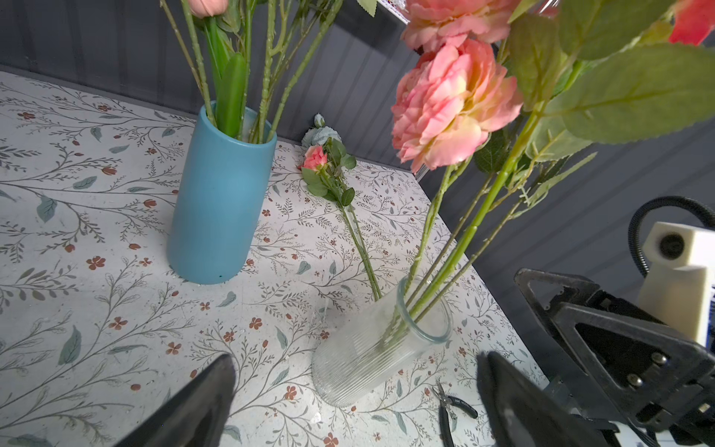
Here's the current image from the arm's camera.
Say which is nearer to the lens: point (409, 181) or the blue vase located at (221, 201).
blue vase located at (221, 201)

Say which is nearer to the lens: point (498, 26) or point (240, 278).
point (498, 26)

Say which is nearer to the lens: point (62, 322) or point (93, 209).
point (62, 322)

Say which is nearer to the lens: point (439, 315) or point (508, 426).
point (508, 426)

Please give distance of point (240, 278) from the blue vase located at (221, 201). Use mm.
158

